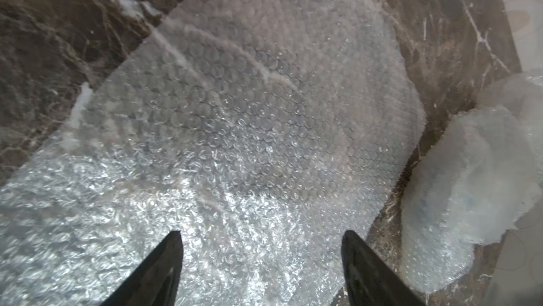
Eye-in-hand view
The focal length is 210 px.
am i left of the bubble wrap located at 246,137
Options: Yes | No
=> No
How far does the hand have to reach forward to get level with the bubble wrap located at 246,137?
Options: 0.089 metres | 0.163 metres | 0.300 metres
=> 0.089 metres
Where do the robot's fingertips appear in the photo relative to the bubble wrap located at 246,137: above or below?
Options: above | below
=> below
